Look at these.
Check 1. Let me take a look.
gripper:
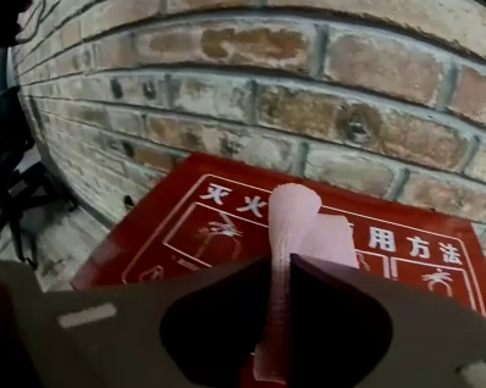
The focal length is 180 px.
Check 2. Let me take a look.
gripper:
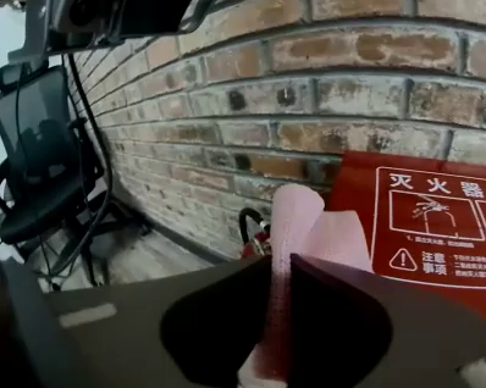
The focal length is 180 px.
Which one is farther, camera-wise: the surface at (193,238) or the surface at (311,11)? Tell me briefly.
Looks like the surface at (193,238).
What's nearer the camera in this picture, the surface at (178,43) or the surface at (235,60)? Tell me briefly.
The surface at (235,60) is the nearer one.
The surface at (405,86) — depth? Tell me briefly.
It's about 13.4 centimetres away.
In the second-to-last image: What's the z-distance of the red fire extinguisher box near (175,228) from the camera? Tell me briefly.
I'd say 15.9 centimetres.
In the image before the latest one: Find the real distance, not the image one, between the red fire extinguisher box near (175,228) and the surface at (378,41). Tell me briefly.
Close to 23.8 centimetres.
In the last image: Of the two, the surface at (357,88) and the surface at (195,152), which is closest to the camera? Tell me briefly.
Should be the surface at (357,88).
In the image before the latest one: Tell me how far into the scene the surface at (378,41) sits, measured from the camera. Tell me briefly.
Close to 9.5 centimetres.
